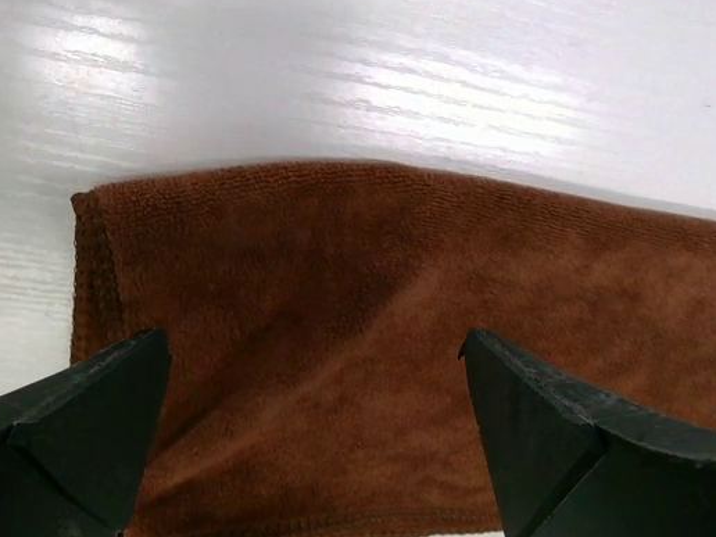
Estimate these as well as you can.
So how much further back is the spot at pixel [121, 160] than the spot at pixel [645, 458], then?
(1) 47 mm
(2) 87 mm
2
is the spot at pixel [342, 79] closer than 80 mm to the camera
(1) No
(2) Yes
1
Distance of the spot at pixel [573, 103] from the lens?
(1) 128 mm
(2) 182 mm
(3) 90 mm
2
